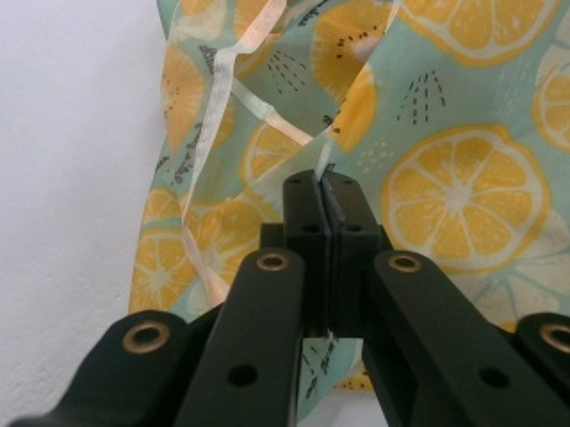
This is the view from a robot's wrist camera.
Does the spot at pixel (447, 162) appear deeper in the image than the spot at pixel (138, 196)?

No.

Does the spot at pixel (93, 283) appear deeper in the image than the spot at pixel (374, 153)?

Yes.

Does the spot at pixel (0, 394) appear deeper in the image than the spot at pixel (383, 84)?

Yes.

is the camera less than 0.3 meters away from the spot at pixel (125, 228)

Yes.

